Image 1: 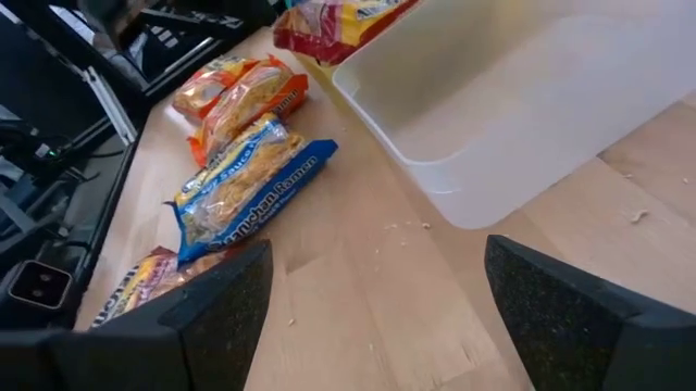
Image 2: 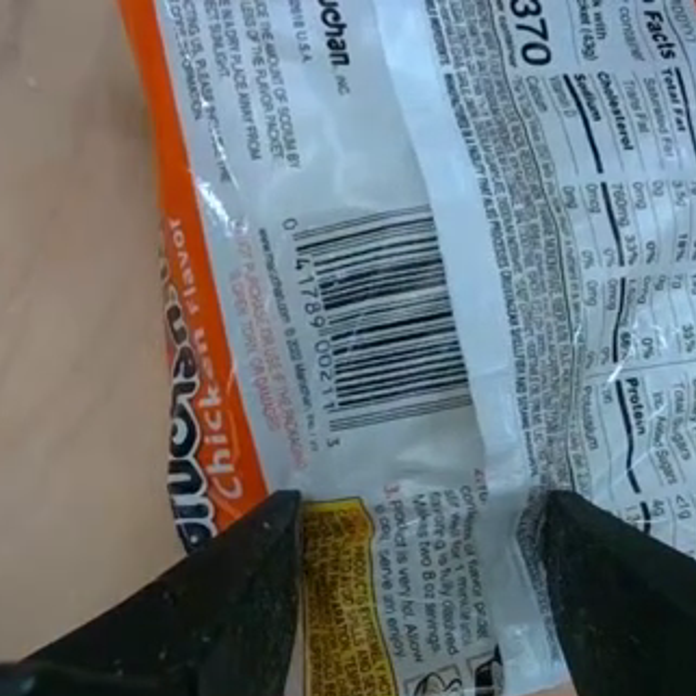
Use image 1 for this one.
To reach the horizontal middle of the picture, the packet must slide right.
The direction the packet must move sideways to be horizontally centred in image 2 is left.
